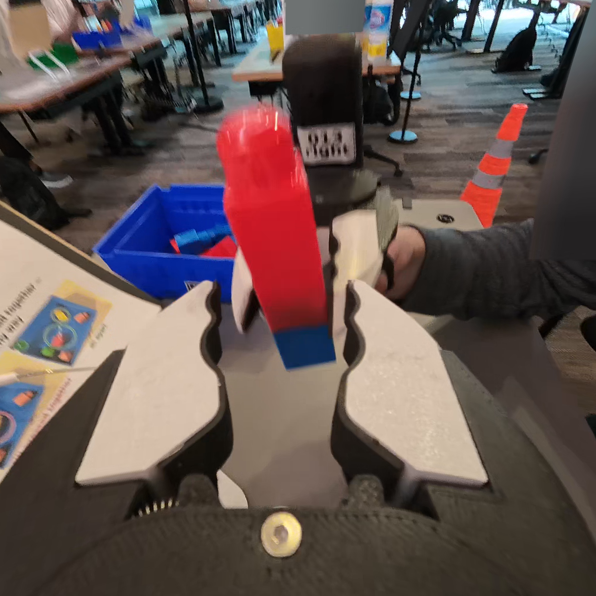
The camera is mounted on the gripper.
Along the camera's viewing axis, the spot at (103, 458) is 60 mm out.
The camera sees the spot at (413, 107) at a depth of 3545 mm.
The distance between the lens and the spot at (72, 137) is 3346 mm.
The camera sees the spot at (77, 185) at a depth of 2540 mm.
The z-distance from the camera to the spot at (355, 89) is 198 mm.
